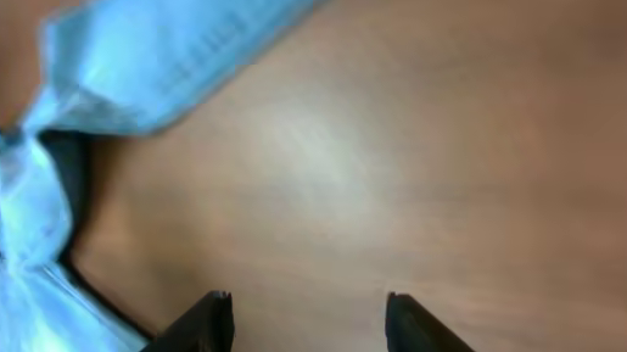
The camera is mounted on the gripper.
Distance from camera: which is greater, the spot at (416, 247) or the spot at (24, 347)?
spot at (24, 347)
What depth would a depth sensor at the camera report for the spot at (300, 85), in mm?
227
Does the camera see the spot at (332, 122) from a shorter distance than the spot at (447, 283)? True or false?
false
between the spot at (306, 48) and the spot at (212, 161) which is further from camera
spot at (212, 161)
